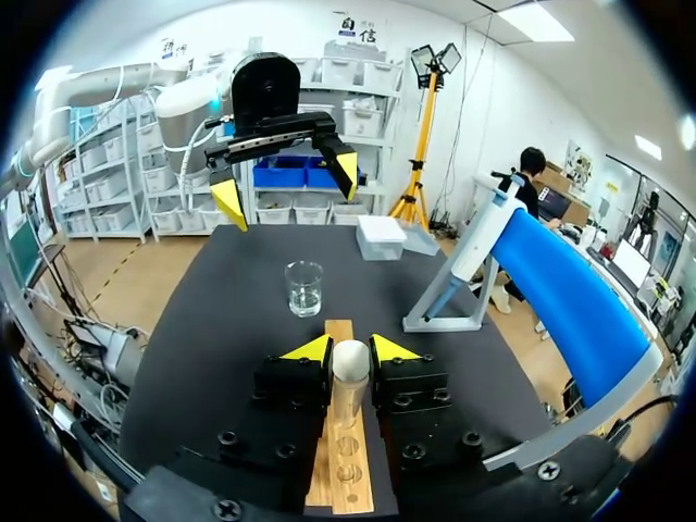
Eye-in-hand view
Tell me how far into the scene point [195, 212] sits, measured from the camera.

166.7 centimetres or so.

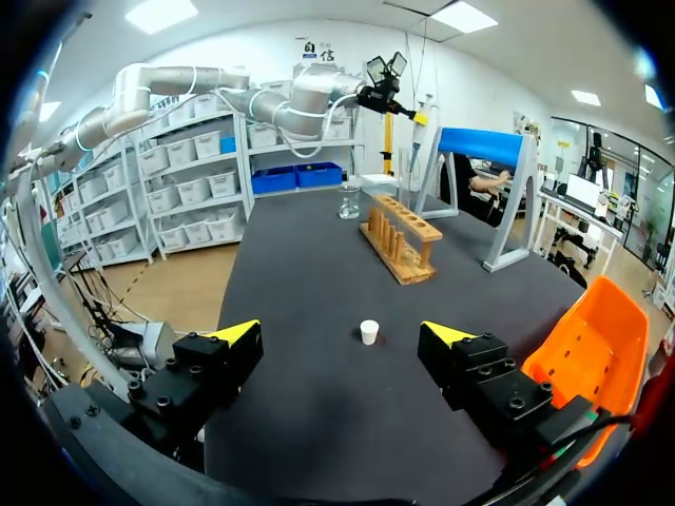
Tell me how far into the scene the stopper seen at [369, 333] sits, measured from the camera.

24.1 centimetres or so.

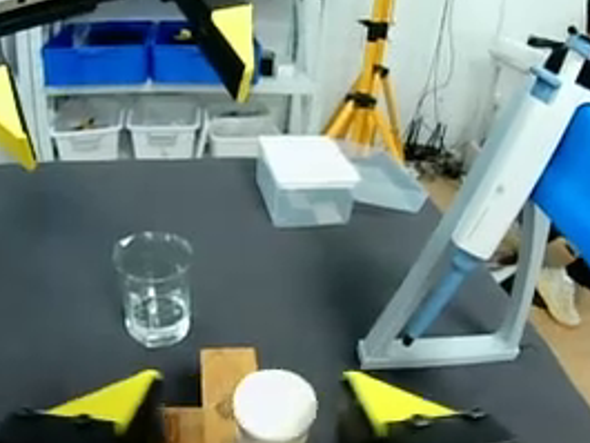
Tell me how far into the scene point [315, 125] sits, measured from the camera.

217.0 centimetres or so.

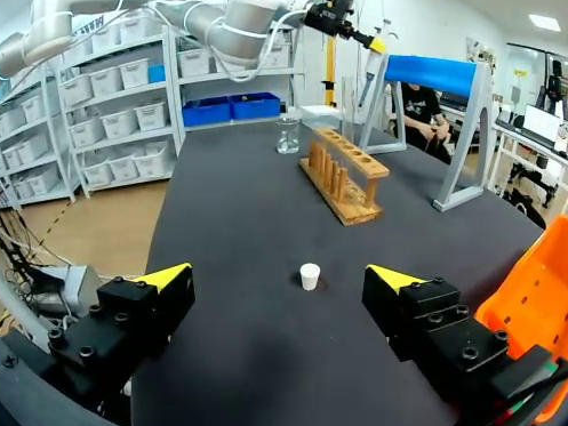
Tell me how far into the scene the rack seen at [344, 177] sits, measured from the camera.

36.7 centimetres or so.

